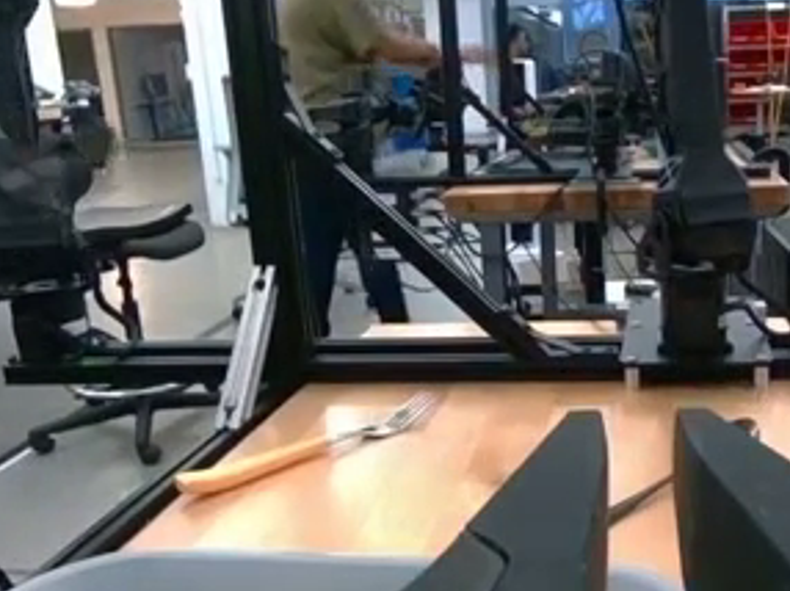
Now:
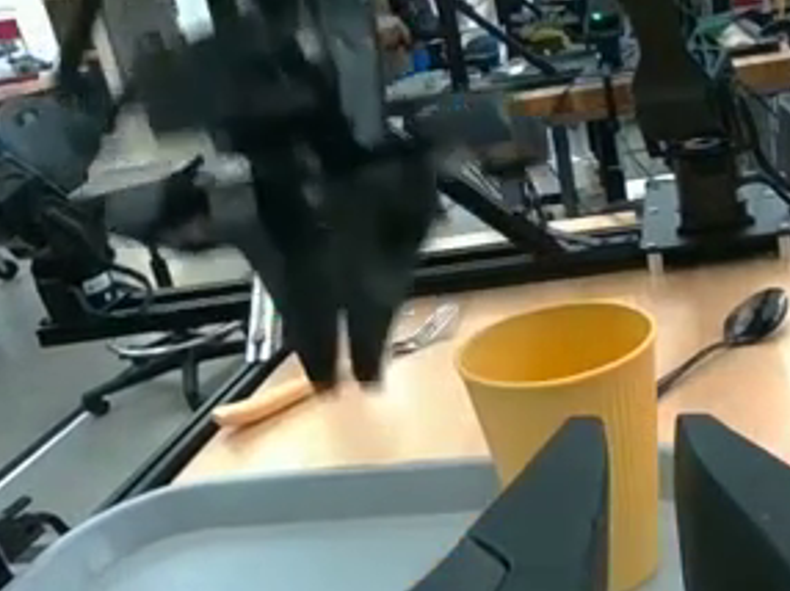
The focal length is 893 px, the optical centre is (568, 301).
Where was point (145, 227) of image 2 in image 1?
moved
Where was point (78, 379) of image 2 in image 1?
[26, 412]
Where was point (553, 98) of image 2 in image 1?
[547, 194]
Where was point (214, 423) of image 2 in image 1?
[174, 489]
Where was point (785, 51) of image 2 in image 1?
[775, 178]
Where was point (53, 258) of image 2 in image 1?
[37, 294]
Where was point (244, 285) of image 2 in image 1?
[225, 348]
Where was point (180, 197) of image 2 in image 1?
moved
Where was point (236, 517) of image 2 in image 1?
out of view
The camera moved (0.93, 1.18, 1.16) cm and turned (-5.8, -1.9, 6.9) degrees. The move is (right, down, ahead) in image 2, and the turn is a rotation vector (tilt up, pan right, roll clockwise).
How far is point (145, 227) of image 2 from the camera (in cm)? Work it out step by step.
In image 1: it moved, so can't triangulate
Depth by eye ≈ 37.3 cm
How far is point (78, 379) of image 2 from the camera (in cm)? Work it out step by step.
In image 1: (26, 412)
Lens distortion: small
With the camera's turn undone = (26, 412) rotated by (5.8, 1.9, -6.9) degrees = (83, 381)
Disparity in x = 83 - 78 = 5 px, too small to triangulate
Depth by eye ≈ 346.3 cm
